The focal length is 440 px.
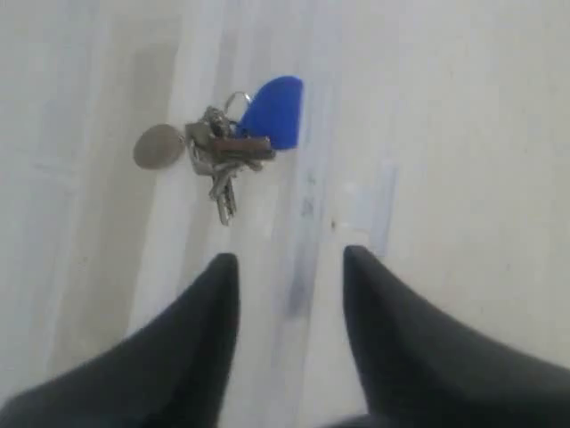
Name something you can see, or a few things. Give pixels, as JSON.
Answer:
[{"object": "oval metal tag", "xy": [158, 147]}, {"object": "shallow translucent plastic drawer", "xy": [302, 223]}]

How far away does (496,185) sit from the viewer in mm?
215

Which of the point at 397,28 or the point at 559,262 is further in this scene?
the point at 397,28

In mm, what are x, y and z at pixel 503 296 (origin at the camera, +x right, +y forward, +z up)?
(101, 203, -47)

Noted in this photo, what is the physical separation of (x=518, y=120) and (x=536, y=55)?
0.033 metres

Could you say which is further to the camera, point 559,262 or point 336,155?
point 336,155

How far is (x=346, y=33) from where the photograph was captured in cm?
28.8

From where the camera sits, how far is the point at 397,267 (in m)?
0.236

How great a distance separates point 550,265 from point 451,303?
47 mm

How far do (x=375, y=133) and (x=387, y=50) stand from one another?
5.1cm

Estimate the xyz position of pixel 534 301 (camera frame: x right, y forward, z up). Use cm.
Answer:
(11.0, 19.4, -4.7)

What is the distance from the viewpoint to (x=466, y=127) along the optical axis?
23.0 centimetres

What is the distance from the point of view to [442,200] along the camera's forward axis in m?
0.230

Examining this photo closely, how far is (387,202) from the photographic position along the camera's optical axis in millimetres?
248

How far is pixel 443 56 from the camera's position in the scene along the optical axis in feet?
0.801

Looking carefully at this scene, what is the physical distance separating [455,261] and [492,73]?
9.8cm

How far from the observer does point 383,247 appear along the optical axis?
24.3 centimetres
